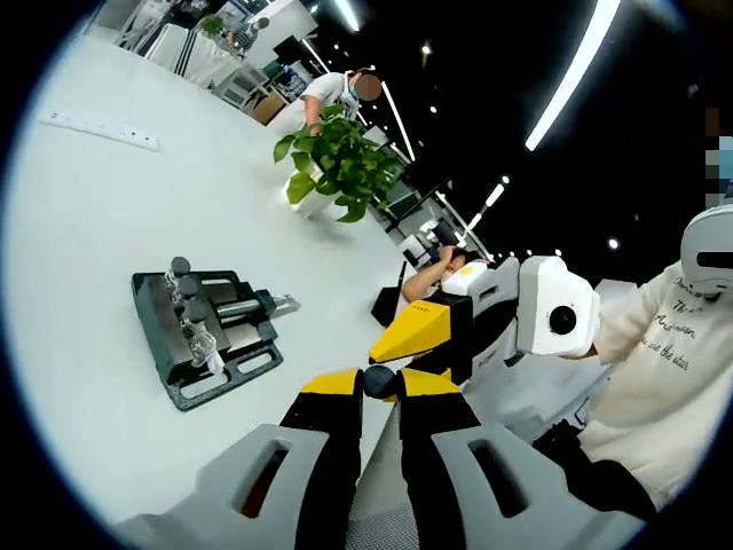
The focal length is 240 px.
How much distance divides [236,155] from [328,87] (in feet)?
3.549

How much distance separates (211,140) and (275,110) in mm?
3962

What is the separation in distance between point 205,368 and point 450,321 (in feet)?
0.671

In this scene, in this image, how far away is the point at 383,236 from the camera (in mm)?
1602

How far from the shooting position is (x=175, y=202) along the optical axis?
0.255m

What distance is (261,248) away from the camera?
0.391m

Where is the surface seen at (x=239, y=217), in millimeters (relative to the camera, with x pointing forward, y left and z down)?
(386, 245, -88)

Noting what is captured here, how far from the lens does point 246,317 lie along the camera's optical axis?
23.7 centimetres

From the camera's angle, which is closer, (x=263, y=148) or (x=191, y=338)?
(x=191, y=338)

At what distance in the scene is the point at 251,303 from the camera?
237 millimetres

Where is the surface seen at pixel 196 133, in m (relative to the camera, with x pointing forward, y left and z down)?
(0.400, 0.433, -0.321)

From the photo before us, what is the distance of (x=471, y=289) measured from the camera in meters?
0.142

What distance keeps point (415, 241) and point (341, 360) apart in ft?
16.901

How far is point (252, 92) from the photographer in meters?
2.150

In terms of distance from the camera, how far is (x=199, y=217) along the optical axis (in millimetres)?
290

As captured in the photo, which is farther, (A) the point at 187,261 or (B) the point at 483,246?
(B) the point at 483,246

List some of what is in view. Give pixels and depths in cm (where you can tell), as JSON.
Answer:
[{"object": "dark rubber stopper", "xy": [378, 382], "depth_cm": 10.9}, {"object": "vise", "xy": [155, 315]}]

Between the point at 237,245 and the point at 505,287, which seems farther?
the point at 237,245
